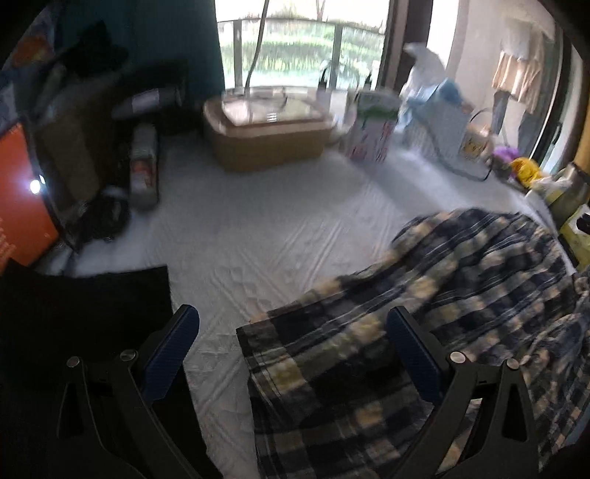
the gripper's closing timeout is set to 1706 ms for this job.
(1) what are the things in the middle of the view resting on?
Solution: they're on a pale, quilted-looking cover.
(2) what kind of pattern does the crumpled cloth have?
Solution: it has a dark and beige plaid pattern.
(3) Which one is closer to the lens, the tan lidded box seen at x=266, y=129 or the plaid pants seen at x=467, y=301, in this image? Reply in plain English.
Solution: The plaid pants, I think.
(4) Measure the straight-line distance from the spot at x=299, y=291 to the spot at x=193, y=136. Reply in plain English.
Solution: Around 30.5 centimetres, point to point.
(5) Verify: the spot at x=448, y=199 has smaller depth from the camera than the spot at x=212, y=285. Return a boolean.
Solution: false
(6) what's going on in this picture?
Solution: a two-fingered gripper is over a bed or covered surface with a rumpled piece of plaid fabric on it, a tan container and assorted clutter further back, and a window behind.
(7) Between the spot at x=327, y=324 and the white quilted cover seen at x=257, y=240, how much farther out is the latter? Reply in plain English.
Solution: My estimate is 7.7 centimetres.
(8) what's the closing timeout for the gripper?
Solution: it's set to 1706 ms.
